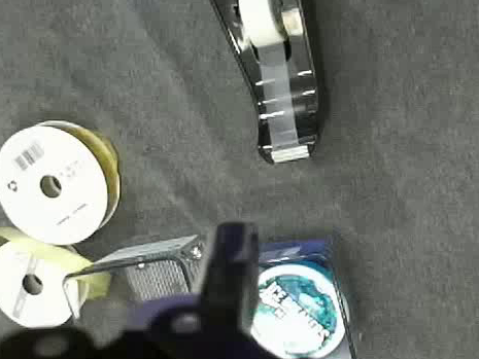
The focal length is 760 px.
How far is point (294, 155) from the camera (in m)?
0.545
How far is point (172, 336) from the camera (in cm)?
11.1
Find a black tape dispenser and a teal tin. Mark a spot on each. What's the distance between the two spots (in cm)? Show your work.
Black tape dispenser: at (272, 46), depth ~ 51.3 cm
Teal tin: at (299, 314), depth ~ 55.5 cm
Offset in the image plane ~ 19.1 cm
Depth offset = 55.5 - 51.3 = 4.2 cm
Total distance = sqrt(offset in the image plane**2 + depth offset**2) = sqrt(19.1**2 + 4.2**2) = 19.6 cm
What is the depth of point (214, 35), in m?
0.563
